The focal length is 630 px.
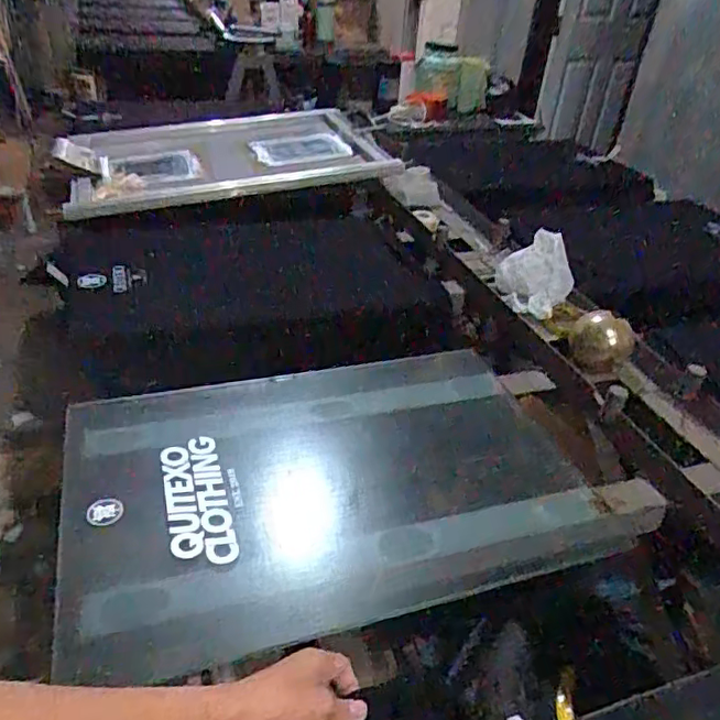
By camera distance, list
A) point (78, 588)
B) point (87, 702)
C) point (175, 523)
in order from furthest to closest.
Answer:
point (175, 523)
point (78, 588)
point (87, 702)

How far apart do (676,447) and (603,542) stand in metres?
0.21

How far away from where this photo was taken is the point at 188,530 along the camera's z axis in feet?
2.20

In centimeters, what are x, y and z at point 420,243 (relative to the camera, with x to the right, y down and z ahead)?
(12.6, -24.5, 131.9)

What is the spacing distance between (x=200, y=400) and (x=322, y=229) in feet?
1.26

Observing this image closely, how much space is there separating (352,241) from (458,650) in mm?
783

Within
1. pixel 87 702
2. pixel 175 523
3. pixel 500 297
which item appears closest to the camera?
pixel 87 702

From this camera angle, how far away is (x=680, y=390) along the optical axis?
0.98 m

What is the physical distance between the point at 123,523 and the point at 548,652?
45.8 centimetres

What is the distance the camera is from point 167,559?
0.65 metres

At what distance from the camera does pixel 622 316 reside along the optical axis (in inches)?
40.30

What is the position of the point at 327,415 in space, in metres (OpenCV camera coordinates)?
(-0.044, 0.076, 0.856)

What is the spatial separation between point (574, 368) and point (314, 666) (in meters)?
0.69

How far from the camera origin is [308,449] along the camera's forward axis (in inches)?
31.18

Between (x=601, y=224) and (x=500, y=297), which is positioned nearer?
(x=601, y=224)

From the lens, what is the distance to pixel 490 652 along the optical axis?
1.931 ft

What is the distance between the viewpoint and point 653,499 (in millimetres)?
787

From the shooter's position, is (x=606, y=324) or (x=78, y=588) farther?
(x=606, y=324)

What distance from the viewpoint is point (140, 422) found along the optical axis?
0.81m

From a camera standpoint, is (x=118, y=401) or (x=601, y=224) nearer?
(x=118, y=401)

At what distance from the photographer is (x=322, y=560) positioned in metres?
0.66

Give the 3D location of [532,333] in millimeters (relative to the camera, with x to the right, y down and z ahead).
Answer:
(296, -46, 1076)

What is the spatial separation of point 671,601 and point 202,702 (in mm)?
506
